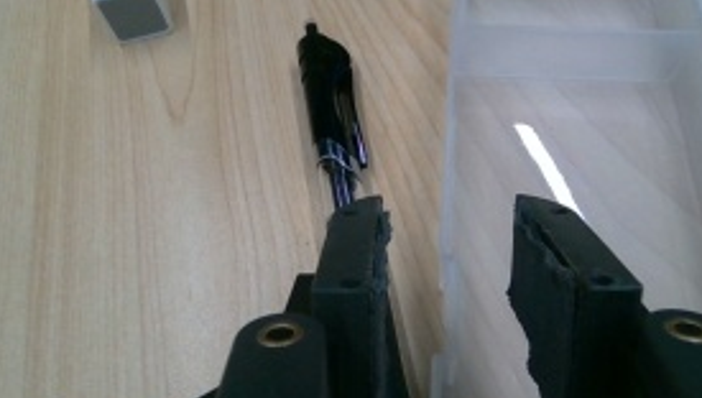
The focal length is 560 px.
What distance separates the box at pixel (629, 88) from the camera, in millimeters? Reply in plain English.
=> That's 163 millimetres.
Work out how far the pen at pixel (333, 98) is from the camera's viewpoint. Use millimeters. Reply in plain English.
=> That's 166 millimetres.
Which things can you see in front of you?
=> A pen, a clear plastic container, part of a grey object
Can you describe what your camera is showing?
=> My open black gripper is over a light wood-grain surface with a dark pen, a clear plastic container to the right and part of a grey object at the top left.
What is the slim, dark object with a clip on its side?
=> A pen
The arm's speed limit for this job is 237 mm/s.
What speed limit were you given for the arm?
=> 237 mm/s
